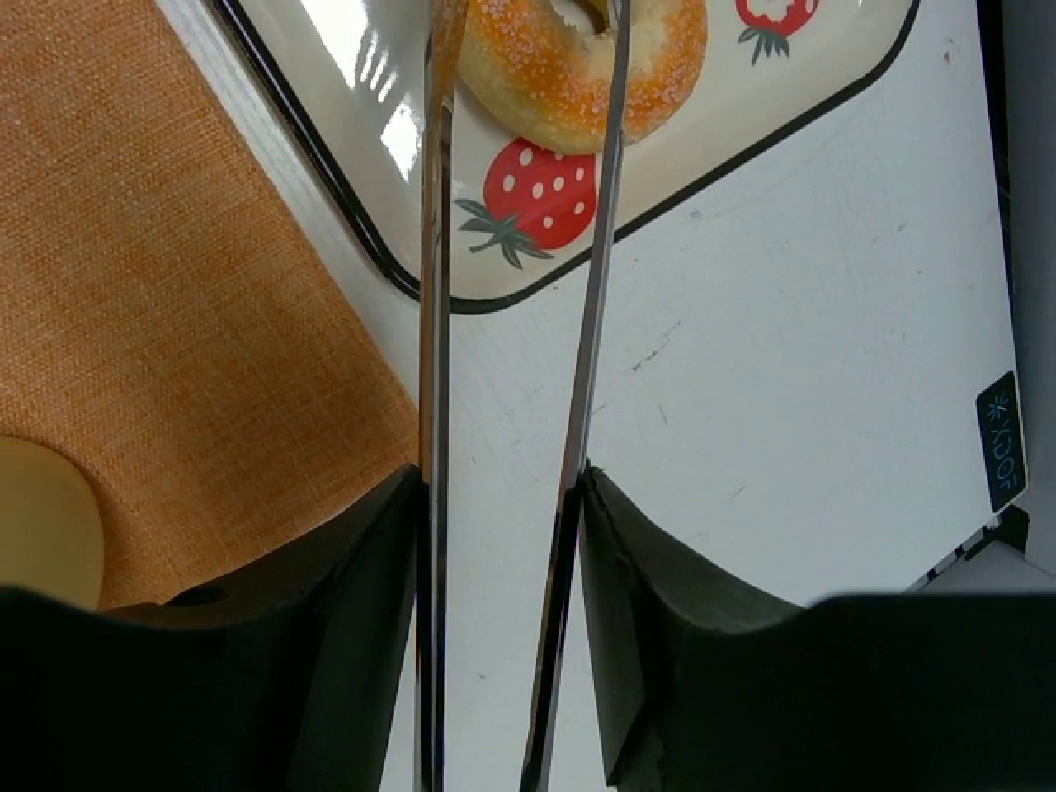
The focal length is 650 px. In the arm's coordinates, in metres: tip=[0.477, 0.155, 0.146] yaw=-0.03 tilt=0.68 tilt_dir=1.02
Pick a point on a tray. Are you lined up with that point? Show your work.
Tray: at (335, 61)
Where the gripper would land if it went straight down: (398, 359)
Error right in the image ≈ -0.016 m
Error up in the image ≈ 0.106 m
Image right, in the arm's axes = (cos(yaw), sin(yaw)) = (cos(-0.03), sin(-0.03)) = (1.000, -0.030)
Image up, in the arm's axes = (-sin(yaw), cos(yaw)) = (0.030, 1.000)
Move = error right * image right + error up * image up = -0.016 * (1.000, -0.030) + 0.106 * (0.030, 1.000) = (-0.013, 0.106) m
New position = tip + move = (0.477, 0.155) + (-0.013, 0.106) = (0.464, 0.261) m
Distance to move = sqrt((-0.013)^2 + 0.106^2) = 0.107 m
Lined up (within 0.02 m)? 0.107 >= 0.02, so no
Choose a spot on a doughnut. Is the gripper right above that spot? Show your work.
Doughnut: at (540, 75)
Where the gripper would land if it went straight down: (398, 359)
Error right in the image ≈ 0.046 m
Error up in the image ≈ 0.100 m
Image right, in the arm's axes = (cos(yaw), sin(yaw)) = (cos(-0.03), sin(-0.03)) = (1.000, -0.030)
Image up, in the arm's axes = (-sin(yaw), cos(yaw)) = (0.030, 1.000)
Move = error right * image right + error up * image up = 0.046 * (1.000, -0.030) + 0.100 * (0.030, 1.000) = (0.049, 0.099) m
New position = tip + move = (0.477, 0.155) + (0.049, 0.099) = (0.526, 0.254) m
Distance to move = sqrt(0.049^2 + 0.099^2) = 0.110 m
Lined up (within 0.02 m)? 0.110 >= 0.02, so no
